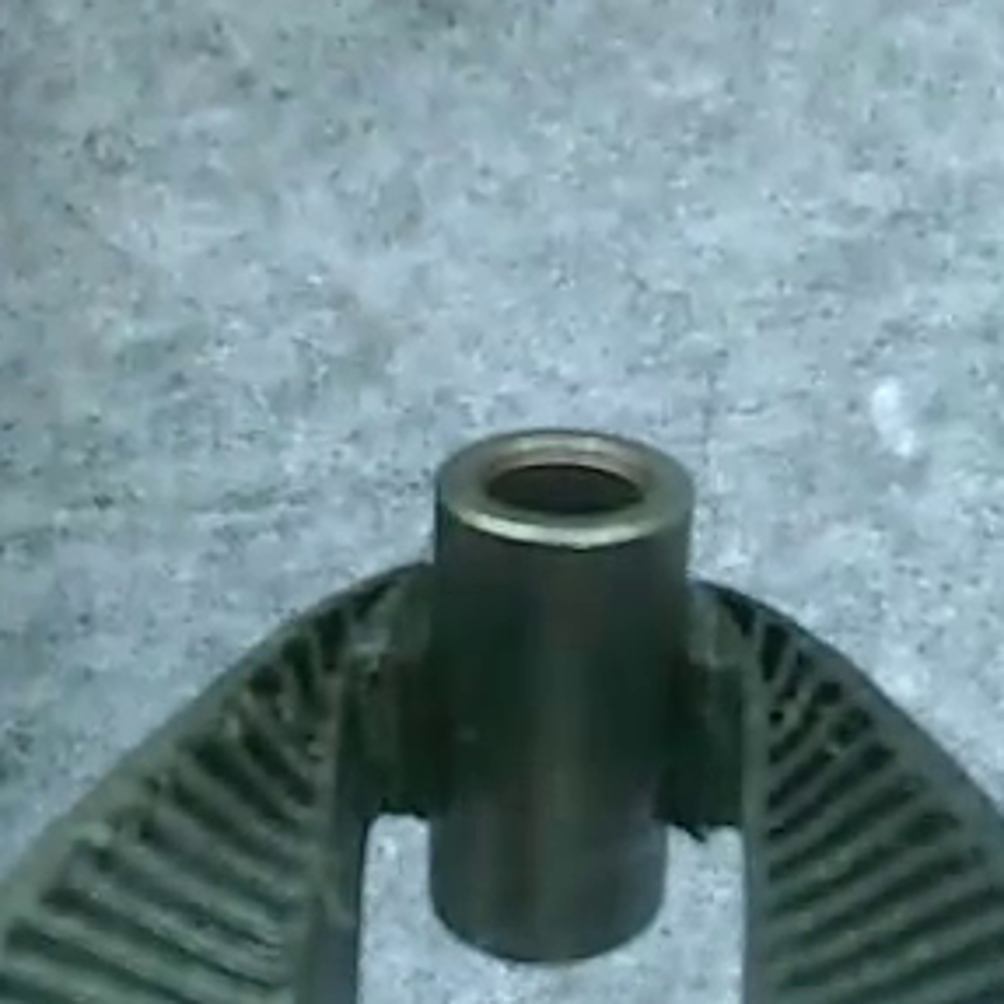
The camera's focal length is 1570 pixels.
wondering how long the black sleeve at (550,701) is
Use meters. Answer: roughly 0.039 m
I'm about to grab the black sleeve at (550,701). How wide is it in meters? Answer: roughly 0.018 m
